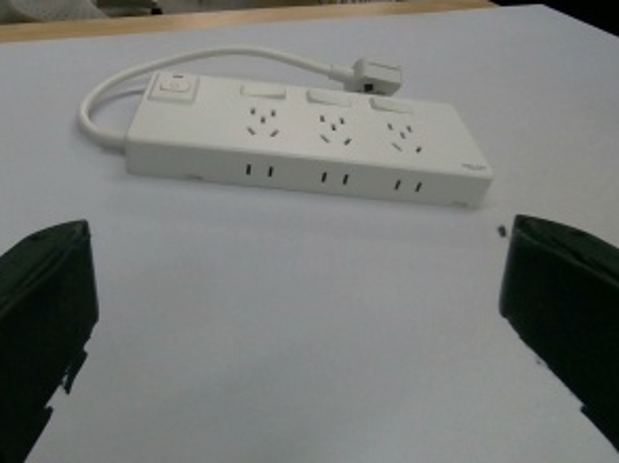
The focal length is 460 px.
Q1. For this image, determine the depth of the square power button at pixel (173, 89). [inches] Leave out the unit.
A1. 11.5

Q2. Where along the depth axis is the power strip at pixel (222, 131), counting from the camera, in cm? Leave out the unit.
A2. 26.7

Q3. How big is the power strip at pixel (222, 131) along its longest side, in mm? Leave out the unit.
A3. 211

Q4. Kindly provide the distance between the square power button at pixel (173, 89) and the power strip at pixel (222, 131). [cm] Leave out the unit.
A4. 5.2

